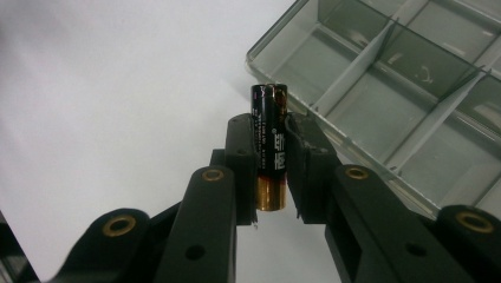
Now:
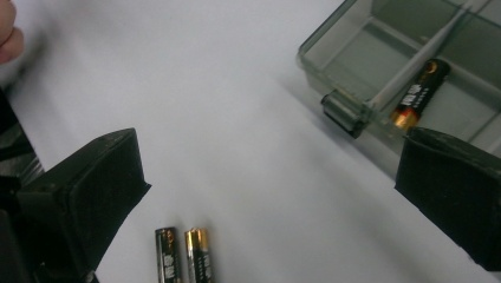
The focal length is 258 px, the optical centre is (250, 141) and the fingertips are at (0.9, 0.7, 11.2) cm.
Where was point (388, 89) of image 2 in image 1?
[330, 92]
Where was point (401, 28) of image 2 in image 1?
[344, 35]
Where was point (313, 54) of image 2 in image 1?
[263, 59]
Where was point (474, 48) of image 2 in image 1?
[404, 55]
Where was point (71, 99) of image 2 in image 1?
[14, 108]
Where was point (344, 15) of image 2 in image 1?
[290, 22]
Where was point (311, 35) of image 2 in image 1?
[260, 40]
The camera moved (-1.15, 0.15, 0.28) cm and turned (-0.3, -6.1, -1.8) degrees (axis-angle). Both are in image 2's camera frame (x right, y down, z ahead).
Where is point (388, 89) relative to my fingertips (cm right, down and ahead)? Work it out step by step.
Match in image 1: (330, 92)
Lens distortion: small
Corrected for the turn = (330, 92) rotated by (0.3, 6.1, 1.8) degrees = (363, 92)
Disparity in x = 363 - 388 = -25 px
Pixels from centre = 363 - 250 = 113 px
Depth = (focal length * move right - pixels from centre * move ahead) / disparity = (258 * (-1.15) - 113 * 0.28) / (-25) = (-296.7 - 31.64) / (-25) = -328.34 / (-25) = 13.1 cm
Right of the camera = (x - centre x) * depth / focal length = (388 - 250) * 13.1 / 258 = 7.0 cm
Down from the camera = (y - centre y) * depth / focal length = (89 - 141) * 13.1 / 258 = -2.6 cm
Offset = (right, down, depth) - fingertips = (7.0, -2.6, 13.1) - (0.9, 0.7, 11.2) = (6.1, -3.3, 1.9) cm
Between the fingers? no
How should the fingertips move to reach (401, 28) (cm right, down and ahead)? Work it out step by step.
Match in image 1: (344, 35)
Lens distortion: small
Corrected for the turn = (344, 35) rotated by (0.3, 6.1, 1.8) degrees = (380, 32)
Disparity in x = 380 - 401 = -21 px
Pixels from centre = 380 - 250 = 130 px
Depth = (focal length * move right - pixels from centre * move ahead) / disparity = (258 * (-1.15) - 130 * 0.28) / (-21) = (-296.7 - 36.4) / (-21) = -333.1 / (-21) = 15.9 cm
Right of the camera = (x - centre x) * depth / focal length = (401 - 250) * 15.9 / 258 = 9.3 cm
Down from the camera = (y - centre y) * depth / focal length = (28 - 141) * 15.9 / 258 = -7.0 cm
Offset = (right, down, depth) - fingertips = (9.3, -7.0, 15.9) - (0.9, 0.7, 11.2) = (8.4, -7.7, 4.7) cm
Between the fingers? no
